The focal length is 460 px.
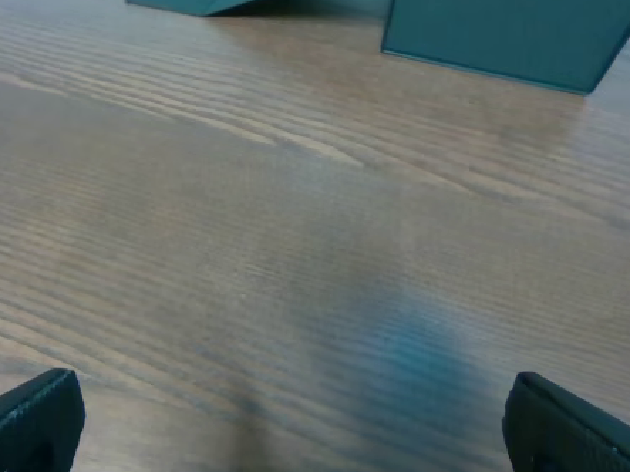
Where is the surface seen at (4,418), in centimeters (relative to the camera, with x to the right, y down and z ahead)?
(-4.8, 2.9, 6.9)

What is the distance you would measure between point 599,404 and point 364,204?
0.16 meters

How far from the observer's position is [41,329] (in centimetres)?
21.8

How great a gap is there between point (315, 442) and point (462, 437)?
6.7 cm

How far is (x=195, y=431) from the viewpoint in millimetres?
199

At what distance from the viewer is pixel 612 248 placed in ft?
0.97

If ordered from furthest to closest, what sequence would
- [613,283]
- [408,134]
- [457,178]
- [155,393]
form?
[408,134], [457,178], [613,283], [155,393]

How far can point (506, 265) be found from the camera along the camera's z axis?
0.28 meters

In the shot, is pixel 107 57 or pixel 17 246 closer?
pixel 17 246

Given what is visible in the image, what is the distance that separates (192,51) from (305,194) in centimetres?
18.2

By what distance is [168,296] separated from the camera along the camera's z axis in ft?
0.78

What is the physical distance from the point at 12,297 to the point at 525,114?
0.38m

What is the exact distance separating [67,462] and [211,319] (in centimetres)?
14.3

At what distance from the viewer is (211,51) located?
1.253 ft

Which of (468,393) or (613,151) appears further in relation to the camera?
(613,151)

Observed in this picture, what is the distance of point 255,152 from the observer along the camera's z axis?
0.31 metres

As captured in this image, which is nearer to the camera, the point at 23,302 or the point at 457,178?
the point at 23,302

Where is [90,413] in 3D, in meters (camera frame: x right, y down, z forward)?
(-0.099, 0.078, 0.198)

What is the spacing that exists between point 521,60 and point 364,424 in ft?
1.07

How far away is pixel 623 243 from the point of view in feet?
0.97

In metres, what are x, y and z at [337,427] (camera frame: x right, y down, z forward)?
(0.010, 0.086, 0.208)

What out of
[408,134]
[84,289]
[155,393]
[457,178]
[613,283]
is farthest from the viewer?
[408,134]

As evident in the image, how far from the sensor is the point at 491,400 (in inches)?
8.83
